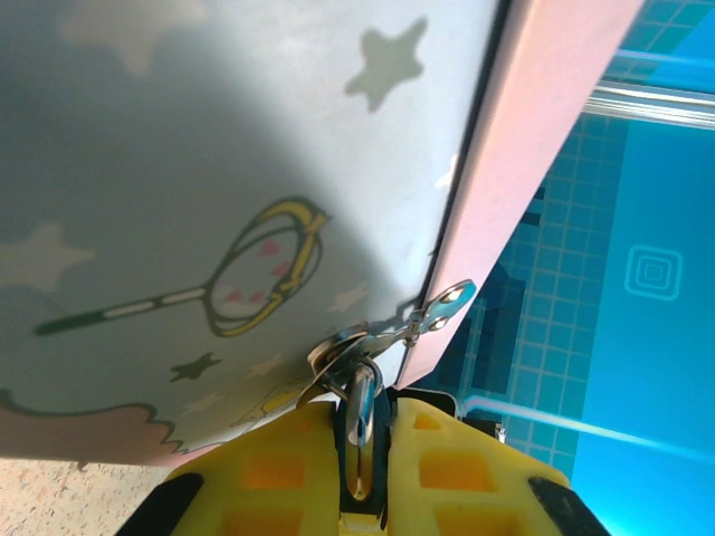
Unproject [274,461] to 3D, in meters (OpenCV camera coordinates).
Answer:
(-0.013, 0.031, 0.070)

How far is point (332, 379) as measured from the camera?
0.078m

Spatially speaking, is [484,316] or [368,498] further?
[484,316]

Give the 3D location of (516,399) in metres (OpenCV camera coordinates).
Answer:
(0.238, 0.197, 0.646)

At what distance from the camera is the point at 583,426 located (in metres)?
0.628

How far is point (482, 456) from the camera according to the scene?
0.070 m

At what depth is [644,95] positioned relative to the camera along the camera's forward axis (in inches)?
25.73

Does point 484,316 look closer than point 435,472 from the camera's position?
No

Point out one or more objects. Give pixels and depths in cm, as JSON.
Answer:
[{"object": "padlock", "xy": [358, 391], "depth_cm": 7.0}]

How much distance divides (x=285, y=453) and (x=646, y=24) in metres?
0.698

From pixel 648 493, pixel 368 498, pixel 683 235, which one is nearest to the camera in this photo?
pixel 368 498

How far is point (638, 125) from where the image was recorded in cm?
68.0

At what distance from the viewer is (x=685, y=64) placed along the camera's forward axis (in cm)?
59.6

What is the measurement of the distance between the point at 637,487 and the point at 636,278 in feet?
0.974

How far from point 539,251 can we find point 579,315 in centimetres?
11.2

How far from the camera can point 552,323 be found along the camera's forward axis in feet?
2.151

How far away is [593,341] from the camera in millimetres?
644

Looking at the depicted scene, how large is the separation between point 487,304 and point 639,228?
0.259 m
